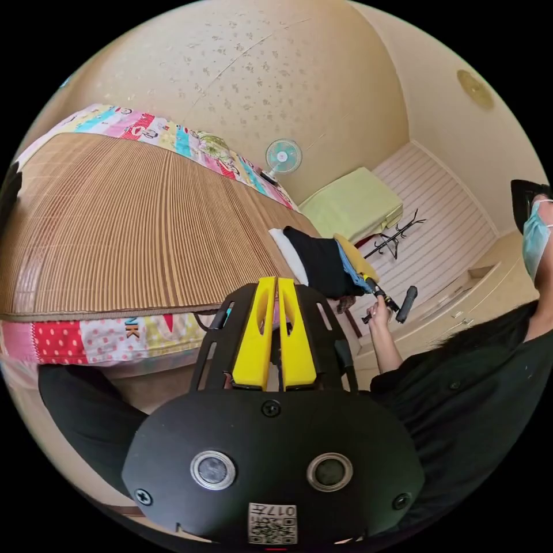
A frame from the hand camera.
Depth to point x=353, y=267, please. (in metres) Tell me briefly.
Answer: Point x=353, y=267 is at a depth of 0.755 m.
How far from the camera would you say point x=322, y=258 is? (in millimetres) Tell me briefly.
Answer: Point x=322, y=258 has a depth from the camera of 731 mm.
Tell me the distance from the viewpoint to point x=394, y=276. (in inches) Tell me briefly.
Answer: The z-distance from the camera to point x=394, y=276 is 81.1 in.
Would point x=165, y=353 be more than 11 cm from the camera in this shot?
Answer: yes
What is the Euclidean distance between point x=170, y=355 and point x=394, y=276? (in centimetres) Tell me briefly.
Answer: The direct distance between point x=170, y=355 and point x=394, y=276 works out to 267.1 cm.
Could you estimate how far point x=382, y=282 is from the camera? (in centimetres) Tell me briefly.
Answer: Measured from the camera, point x=382, y=282 is 215.4 cm away.
